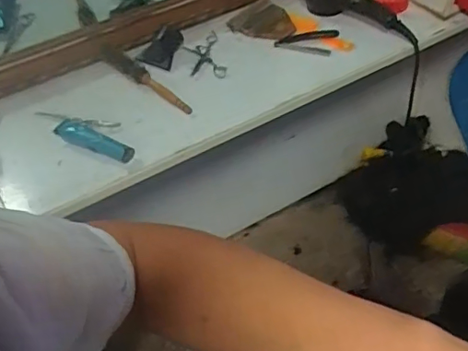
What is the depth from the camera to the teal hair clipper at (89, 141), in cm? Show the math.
Edges: (58, 124), (131, 160)
Actual span parallel to the image plane ≈ 13.5 cm
Span in the image = √((131 - 58)² + (160 - 124)²) = 81 px
Focal length ≈ 530 px
Depth = focal length × actual span / span in the image = 530 × 13.5 / 81 = 88.3 cm
